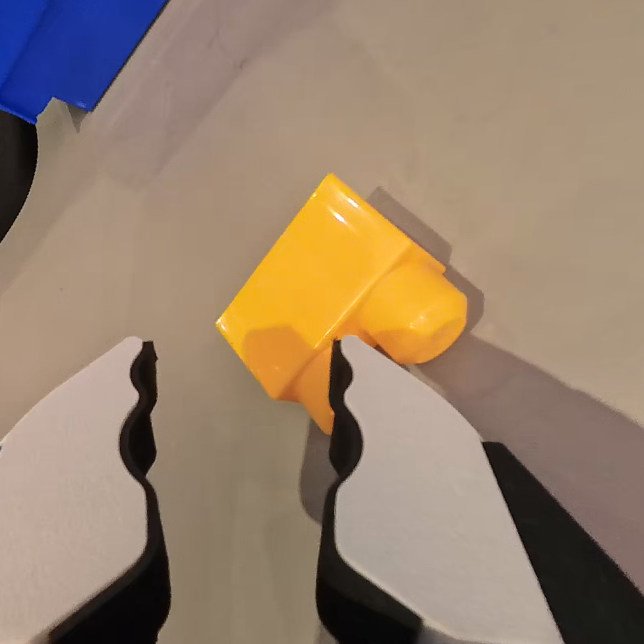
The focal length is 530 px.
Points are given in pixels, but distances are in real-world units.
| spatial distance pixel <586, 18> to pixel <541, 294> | 8.0 cm |
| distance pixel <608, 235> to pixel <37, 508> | 15.5 cm |
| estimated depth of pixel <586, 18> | 17.5 cm |
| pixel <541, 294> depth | 16.4 cm |
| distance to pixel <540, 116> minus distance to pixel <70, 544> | 10.8 cm |
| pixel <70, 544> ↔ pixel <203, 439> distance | 15.3 cm |
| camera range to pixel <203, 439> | 21.9 cm |
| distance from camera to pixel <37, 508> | 7.2 cm |
